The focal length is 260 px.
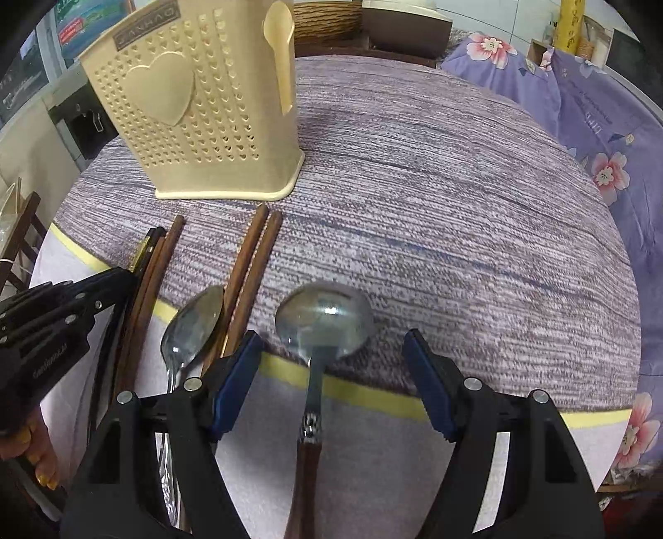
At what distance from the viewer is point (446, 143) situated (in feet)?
0.69

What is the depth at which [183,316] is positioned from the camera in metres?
0.12

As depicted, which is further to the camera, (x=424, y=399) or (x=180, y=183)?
(x=180, y=183)

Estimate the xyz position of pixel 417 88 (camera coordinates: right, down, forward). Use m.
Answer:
(0.123, -0.258, 0.287)

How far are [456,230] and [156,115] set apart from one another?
21.0cm

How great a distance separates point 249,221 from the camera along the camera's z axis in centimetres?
16.3

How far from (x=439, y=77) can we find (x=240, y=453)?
21.01 inches

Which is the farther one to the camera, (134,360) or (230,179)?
(230,179)

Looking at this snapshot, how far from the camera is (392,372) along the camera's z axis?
114mm

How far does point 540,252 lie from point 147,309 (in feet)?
0.90

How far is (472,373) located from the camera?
0.11 metres

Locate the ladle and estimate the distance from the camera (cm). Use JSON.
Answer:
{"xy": [323, 319], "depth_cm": 10.7}

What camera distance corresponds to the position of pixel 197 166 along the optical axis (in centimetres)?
15.2

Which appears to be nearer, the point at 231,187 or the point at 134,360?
the point at 134,360

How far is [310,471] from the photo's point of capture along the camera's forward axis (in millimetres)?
79

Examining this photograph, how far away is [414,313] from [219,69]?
0.16m

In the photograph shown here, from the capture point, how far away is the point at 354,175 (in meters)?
0.18

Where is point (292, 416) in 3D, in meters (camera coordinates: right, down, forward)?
(-0.019, 0.070, 0.104)
